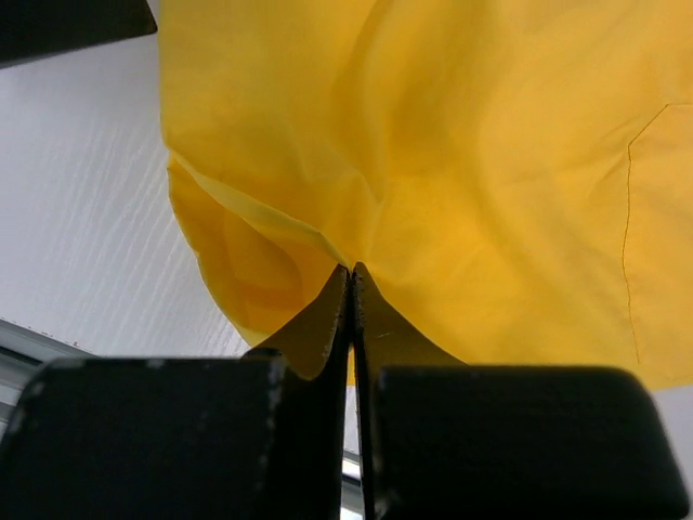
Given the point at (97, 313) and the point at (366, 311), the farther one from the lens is the point at (97, 313).
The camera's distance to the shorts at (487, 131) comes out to 7.9 inches.
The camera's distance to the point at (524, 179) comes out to 8.1 inches.
